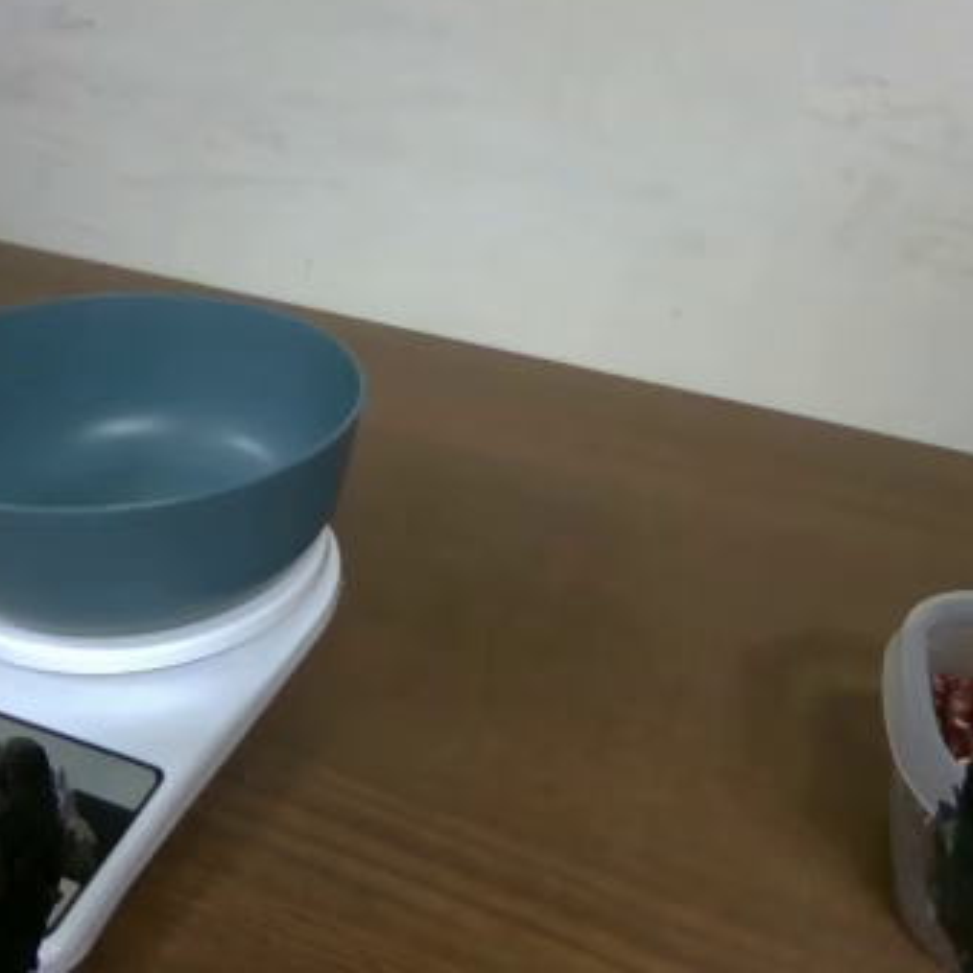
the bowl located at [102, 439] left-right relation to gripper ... Left
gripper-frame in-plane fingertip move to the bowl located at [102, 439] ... Left 18 centimetres, then down 9 centimetres
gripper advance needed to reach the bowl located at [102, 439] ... 29 centimetres
